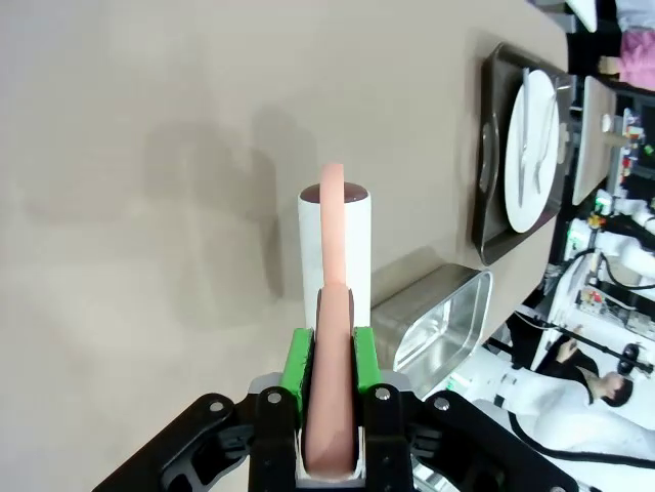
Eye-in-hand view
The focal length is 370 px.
the surface at (332, 226) vs the roll seen at (357, 241), which is further away
the roll seen at (357, 241)
Judging from the image, how far is the surface at (353, 223) from the roll seen at (357, 241)?
10 mm
What distance separates the surface at (81, 179) from the camera?
164 mm
What's the front-to-back distance from the surface at (145, 383) to the surface at (386, 338), relative to the camera?
107 mm
Looking at this photo, what's the depth of the surface at (353, 223)?
194 mm
Of the two, the surface at (514, 62) and the surface at (163, 476), which is closest to the camera?
the surface at (163, 476)
